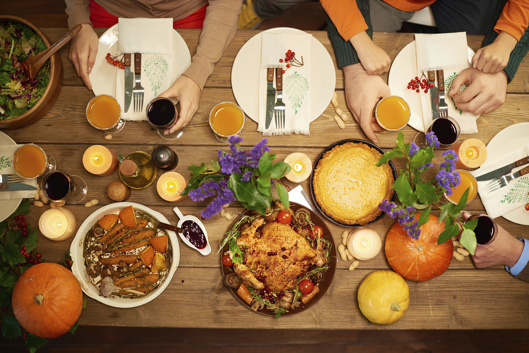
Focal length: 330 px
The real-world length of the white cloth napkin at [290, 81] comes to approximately 28.8 cm.
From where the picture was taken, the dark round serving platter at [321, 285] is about 89.6 cm away.
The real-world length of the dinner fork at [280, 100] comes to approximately 17.5 cm.
